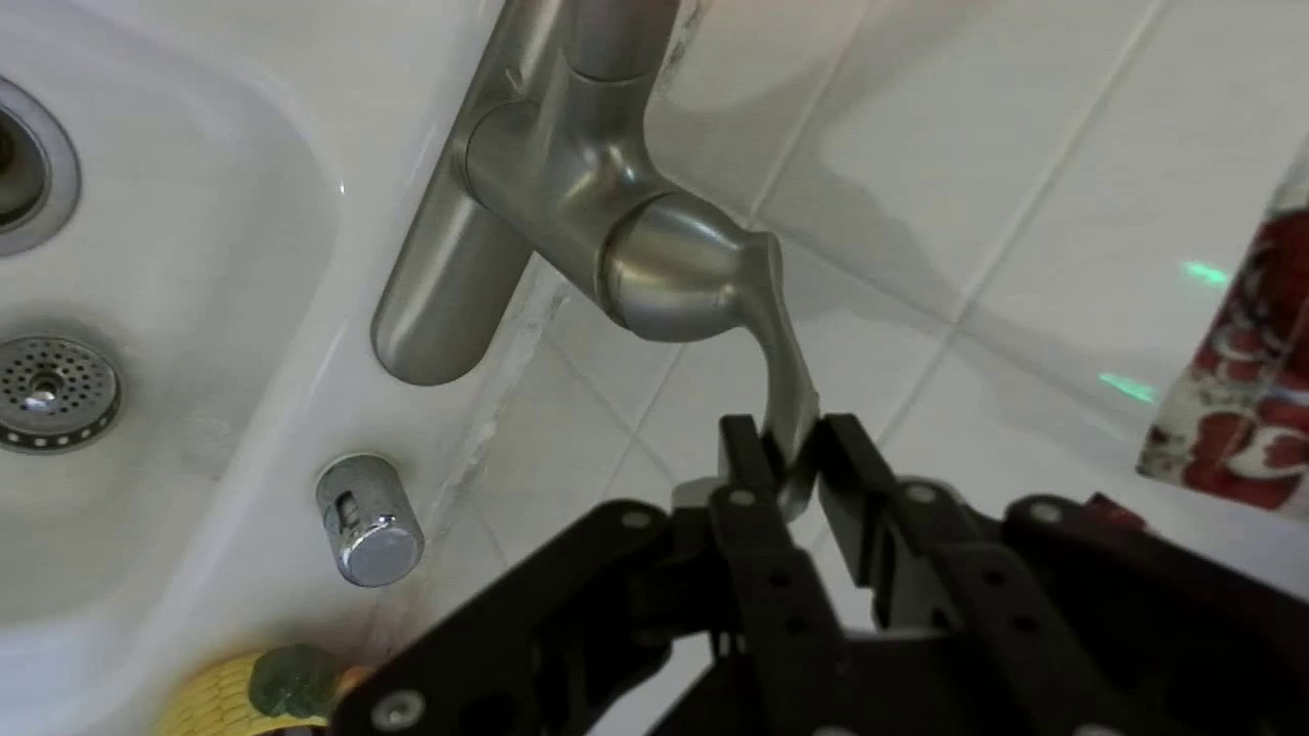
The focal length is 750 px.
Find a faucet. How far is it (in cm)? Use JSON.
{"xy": [552, 187], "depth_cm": 26.7}
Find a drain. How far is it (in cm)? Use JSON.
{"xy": [61, 397], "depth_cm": 48.4}
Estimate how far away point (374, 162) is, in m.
0.350
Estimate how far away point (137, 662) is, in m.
0.403
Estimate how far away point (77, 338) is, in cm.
48.3
